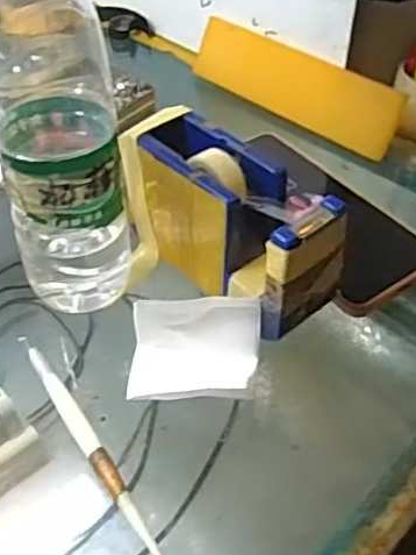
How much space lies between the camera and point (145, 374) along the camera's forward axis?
36.6 cm

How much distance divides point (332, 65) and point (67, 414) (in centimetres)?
32.9

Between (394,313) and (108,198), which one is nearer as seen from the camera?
(108,198)

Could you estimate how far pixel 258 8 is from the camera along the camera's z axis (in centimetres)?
54.1

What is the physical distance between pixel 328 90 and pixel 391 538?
0.33m

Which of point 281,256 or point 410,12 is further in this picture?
point 410,12

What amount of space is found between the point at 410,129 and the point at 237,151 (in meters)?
0.21

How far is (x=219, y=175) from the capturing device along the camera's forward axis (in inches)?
14.24

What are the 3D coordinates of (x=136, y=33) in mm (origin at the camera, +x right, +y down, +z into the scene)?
(-69, -236, 645)

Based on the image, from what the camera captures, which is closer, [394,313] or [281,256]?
[281,256]

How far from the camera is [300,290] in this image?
35.7cm

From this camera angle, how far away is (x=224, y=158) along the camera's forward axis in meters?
0.36

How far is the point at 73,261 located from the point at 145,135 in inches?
3.25

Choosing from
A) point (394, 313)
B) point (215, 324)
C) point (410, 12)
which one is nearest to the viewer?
point (215, 324)

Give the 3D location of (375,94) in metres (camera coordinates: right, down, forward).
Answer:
(0.120, -0.132, 0.500)

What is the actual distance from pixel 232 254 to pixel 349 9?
0.725 ft

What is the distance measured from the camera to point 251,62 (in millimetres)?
551

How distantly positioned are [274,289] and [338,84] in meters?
0.23

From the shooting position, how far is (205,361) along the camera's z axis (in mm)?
371

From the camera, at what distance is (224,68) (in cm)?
56.8

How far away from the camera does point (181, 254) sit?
0.40 m

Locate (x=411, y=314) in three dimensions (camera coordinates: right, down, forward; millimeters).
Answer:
(176, 32, 613)

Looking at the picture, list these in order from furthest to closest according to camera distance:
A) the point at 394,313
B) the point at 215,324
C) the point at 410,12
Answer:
1. the point at 394,313
2. the point at 410,12
3. the point at 215,324
